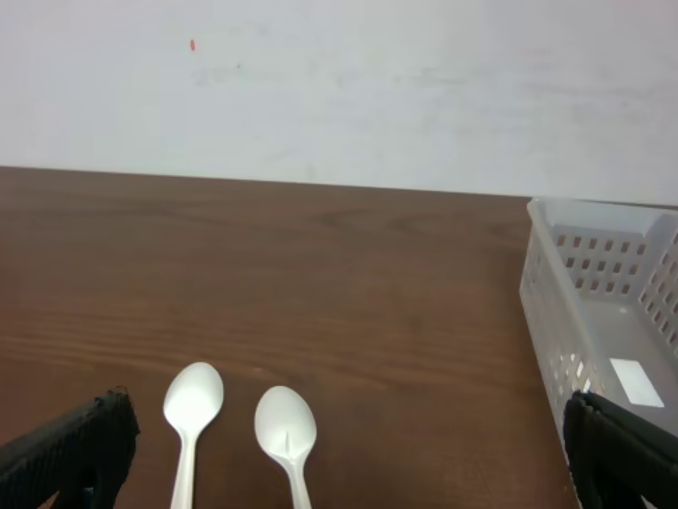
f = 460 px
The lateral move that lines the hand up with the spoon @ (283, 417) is 3.9 cm left.
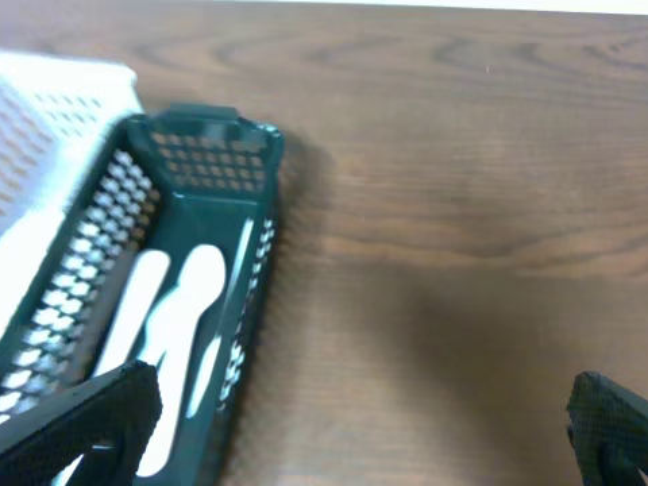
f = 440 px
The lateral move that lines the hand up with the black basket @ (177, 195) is 16.1 cm left.
